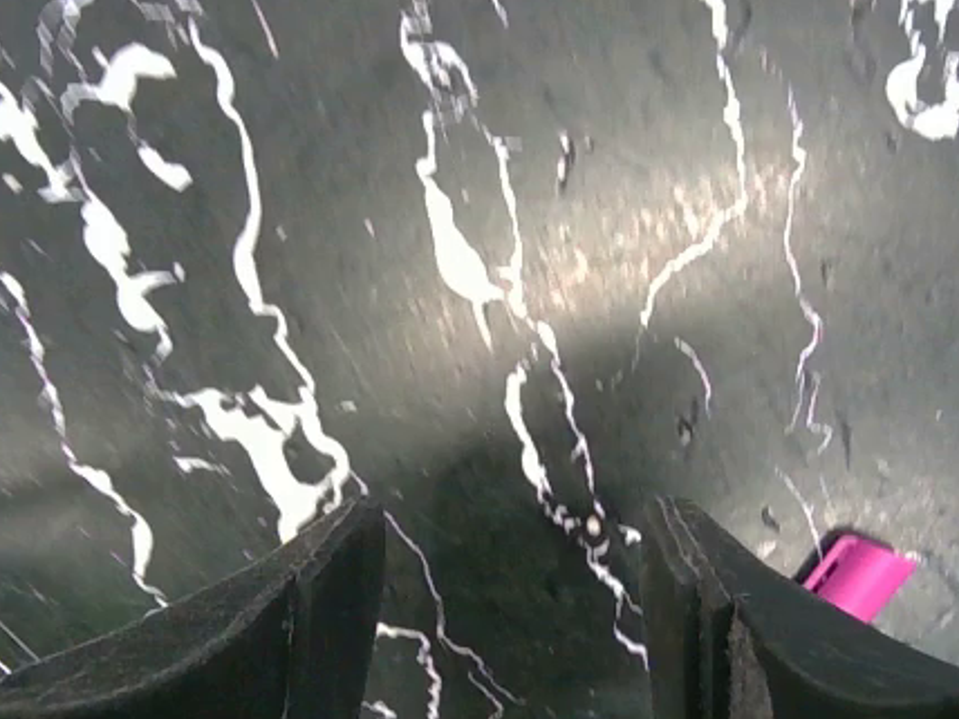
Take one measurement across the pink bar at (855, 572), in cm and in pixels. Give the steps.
True span: about 1.5 cm
Opposite edges: (826, 553), (890, 595)
Span in the image = sqrt((890 - 826)^2 + (595 - 553)^2) = 77 px
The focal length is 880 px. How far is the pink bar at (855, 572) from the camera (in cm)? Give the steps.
Distance from the camera = focal length * true span / span in the image = 880 * 1.5 / 77 = 17.1 cm
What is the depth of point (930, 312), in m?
0.181
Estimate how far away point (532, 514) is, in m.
0.187
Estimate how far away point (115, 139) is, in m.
0.184
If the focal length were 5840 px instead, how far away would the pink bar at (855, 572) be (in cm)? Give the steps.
Distance from the camera = focal length * true span / span in the image = 5840 * 1.5 / 77 = 113.8 cm
